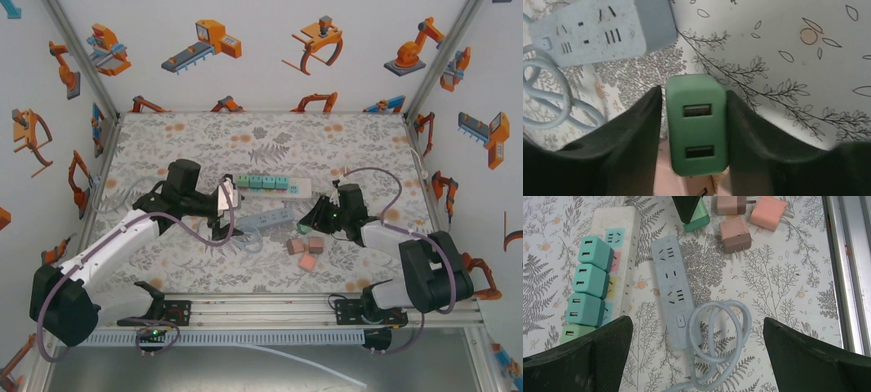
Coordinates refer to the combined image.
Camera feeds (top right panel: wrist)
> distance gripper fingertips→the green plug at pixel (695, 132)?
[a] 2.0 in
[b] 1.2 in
[b] 1.2 in
